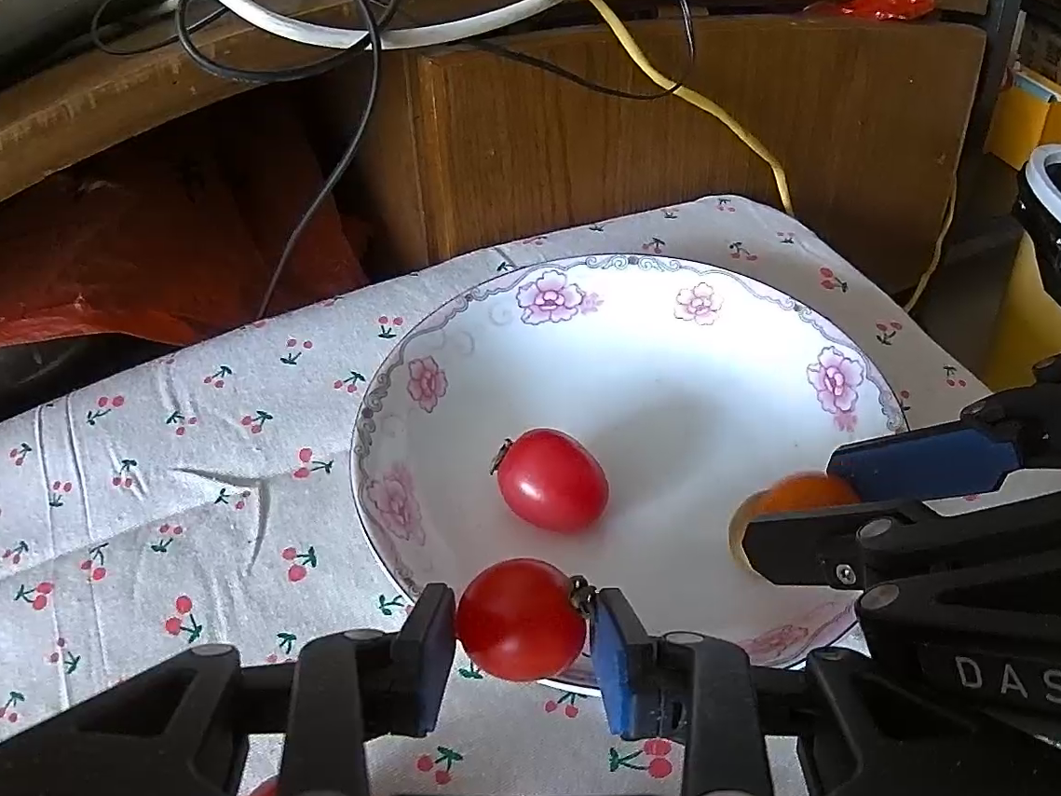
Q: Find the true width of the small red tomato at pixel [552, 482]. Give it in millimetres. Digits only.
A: 35
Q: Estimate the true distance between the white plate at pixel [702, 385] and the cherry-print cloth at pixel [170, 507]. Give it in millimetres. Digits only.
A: 208
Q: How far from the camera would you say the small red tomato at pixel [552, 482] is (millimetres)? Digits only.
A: 207
